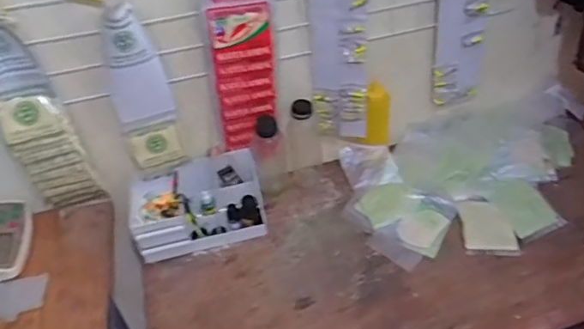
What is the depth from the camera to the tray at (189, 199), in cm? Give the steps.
Edges: (128, 222), (261, 191)
True span across the view ≈ 25.7 cm
Apparent span = √((261 - 128)² + (222 - 191)²) = 137 px
Focal length ≈ 540 px
Distance from the camera = focal length · true span / apparent span = 540 · 25.7 / 137 = 101.3 cm
